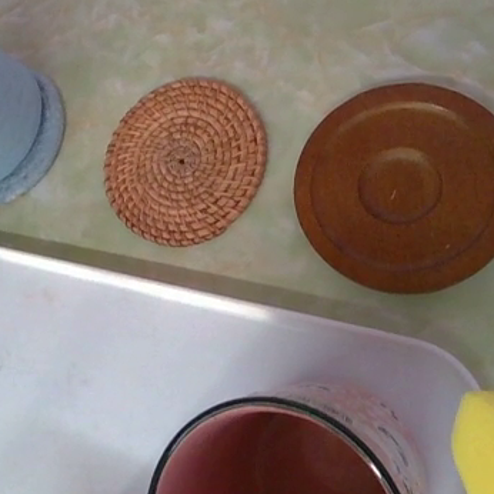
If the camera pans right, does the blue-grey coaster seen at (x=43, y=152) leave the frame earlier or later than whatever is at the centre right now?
Earlier.

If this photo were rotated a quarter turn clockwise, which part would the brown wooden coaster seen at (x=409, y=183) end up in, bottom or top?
Bottom.

